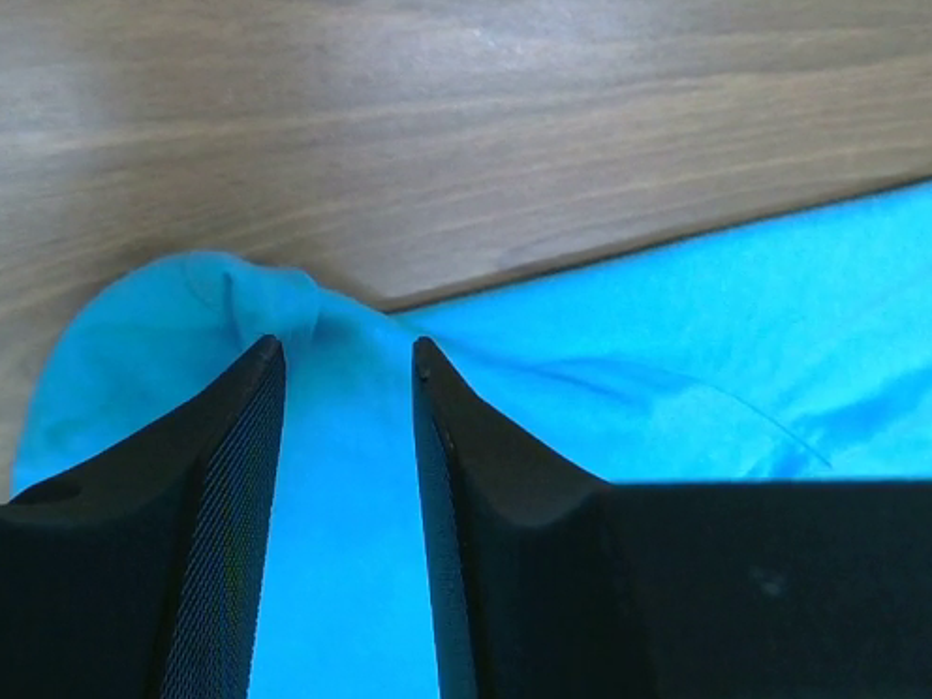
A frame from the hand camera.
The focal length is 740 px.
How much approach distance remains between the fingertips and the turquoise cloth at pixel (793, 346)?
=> approximately 4.3 cm
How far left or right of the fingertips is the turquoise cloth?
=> right by 13.6 cm
